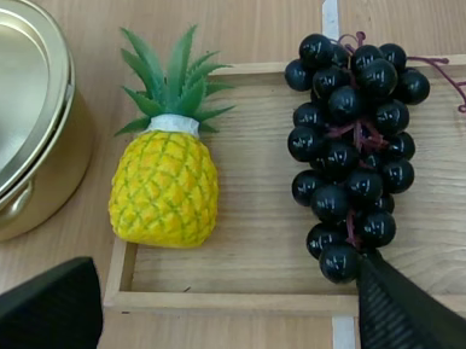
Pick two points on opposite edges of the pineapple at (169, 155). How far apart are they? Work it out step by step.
True size: about 12.4 cm
Endpoints: (163, 245), (179, 40)
Size in the image = sqrt((179 - 163)^2 + (245 - 40)^2) = 206 px
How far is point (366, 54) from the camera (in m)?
0.269
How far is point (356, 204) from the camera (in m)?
0.250
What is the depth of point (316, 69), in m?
0.281
